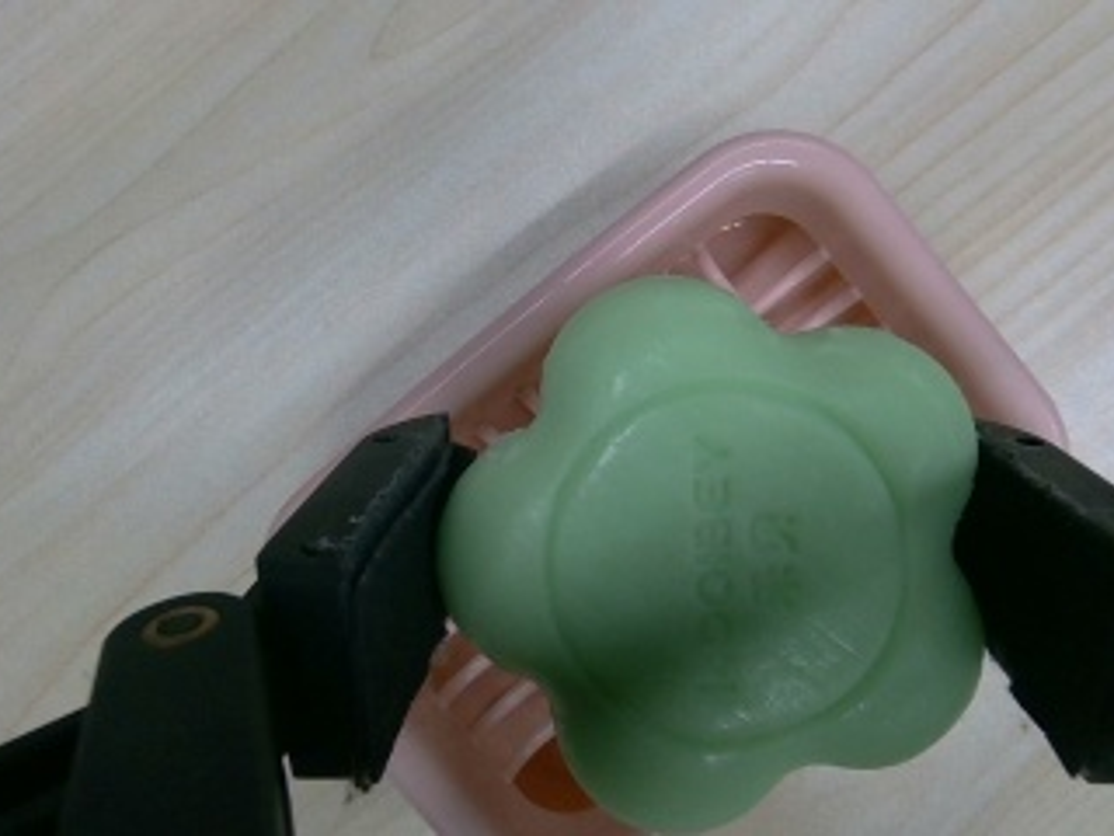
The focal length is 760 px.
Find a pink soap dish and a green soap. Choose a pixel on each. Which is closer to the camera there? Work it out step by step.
Pink soap dish: at (774, 221), depth ≈ 13.6 cm
Green soap: at (697, 566), depth ≈ 7.8 cm
Compare the depths: 7.8 < 13.6
Answer: green soap
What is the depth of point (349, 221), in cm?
15.2
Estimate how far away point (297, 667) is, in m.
0.069
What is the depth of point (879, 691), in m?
0.082
